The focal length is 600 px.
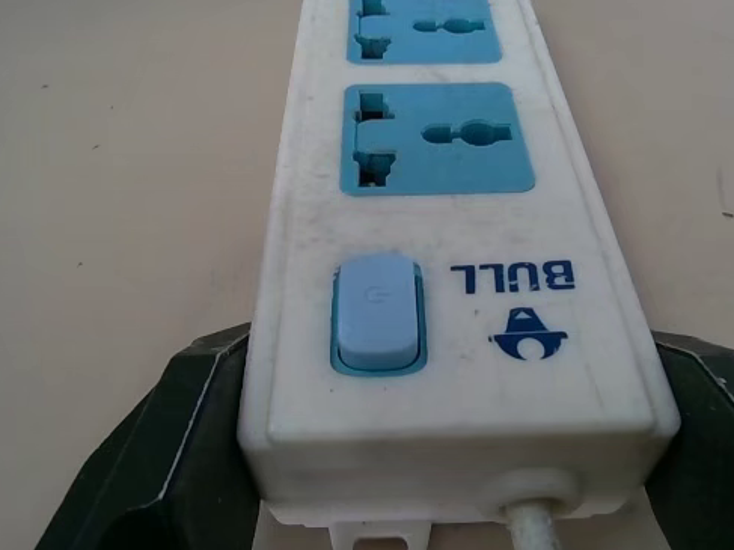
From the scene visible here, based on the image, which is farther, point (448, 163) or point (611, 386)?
point (448, 163)

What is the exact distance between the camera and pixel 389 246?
8.8 centimetres

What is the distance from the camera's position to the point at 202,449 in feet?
0.212

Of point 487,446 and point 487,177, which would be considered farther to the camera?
point 487,177

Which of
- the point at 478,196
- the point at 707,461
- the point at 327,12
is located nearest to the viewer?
the point at 707,461

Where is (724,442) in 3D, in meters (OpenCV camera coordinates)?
(0.040, 0.019, 0.064)

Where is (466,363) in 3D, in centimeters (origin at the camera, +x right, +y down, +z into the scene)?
(1.3, 1.1, 7.4)

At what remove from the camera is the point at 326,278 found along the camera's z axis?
0.085 m

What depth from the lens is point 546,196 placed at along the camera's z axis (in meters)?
0.093

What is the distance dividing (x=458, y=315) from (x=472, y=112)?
0.045 m

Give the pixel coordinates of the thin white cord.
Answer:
(541, 541)

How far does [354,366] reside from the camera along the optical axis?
7.4cm

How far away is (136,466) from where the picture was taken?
0.202 feet

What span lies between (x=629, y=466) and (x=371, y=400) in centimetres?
3.4

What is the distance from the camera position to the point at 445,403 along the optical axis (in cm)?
7.1

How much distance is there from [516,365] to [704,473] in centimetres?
2.5

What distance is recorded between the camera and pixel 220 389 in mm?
73
